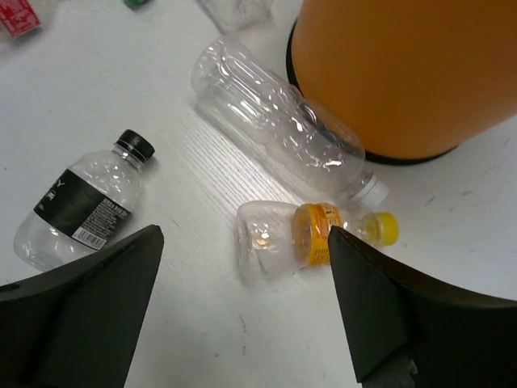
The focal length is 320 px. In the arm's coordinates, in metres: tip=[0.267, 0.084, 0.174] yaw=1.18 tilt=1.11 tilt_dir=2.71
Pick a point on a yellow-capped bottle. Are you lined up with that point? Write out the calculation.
Yellow-capped bottle: at (299, 238)
Spot straight below the gripper: (237, 251)
Offset right in the image: about 0.054 m
Offset up in the image: about 0.010 m
Image right, in the arm's axes = (cos(yaw), sin(yaw)) = (cos(1.18), sin(1.18)) = (0.381, 0.925)
Image up, in the arm's axes = (-sin(yaw), cos(yaw)) = (-0.925, 0.381)
Move = offset right * image right + offset up * image up = 0.054 * (0.381, 0.925) + 0.010 * (-0.925, 0.381) = (0.011, 0.054) m
Goal = tip + move = (0.267, 0.084) + (0.011, 0.054) = (0.278, 0.138) m
Length of the move = sqrt(0.011^2 + 0.054^2) = 0.055 m
Lined up (within 0.02 m)? 0.055 >= 0.02, so no
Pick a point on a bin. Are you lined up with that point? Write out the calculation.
Bin: at (404, 73)
Spot straight below the gripper: (237, 251)
Offset right in the image: about 0.105 m
Offset up in the image: about 0.112 m
Image right, in the arm's axes = (cos(yaw), sin(yaw)) = (cos(1.18), sin(1.18)) = (0.381, 0.925)
Image up, in the arm's axes = (-sin(yaw), cos(yaw)) = (-0.925, 0.381)
Move = offset right * image right + offset up * image up = 0.105 * (0.381, 0.925) + 0.112 * (-0.925, 0.381) = (-0.064, 0.140) m
Goal = tip + move = (0.267, 0.084) + (-0.064, 0.140) = (0.203, 0.224) m
Length of the move = sqrt((-0.064)^2 + 0.140^2) = 0.154 m
Lined up (within 0.02 m)? 0.154 >= 0.02, so no
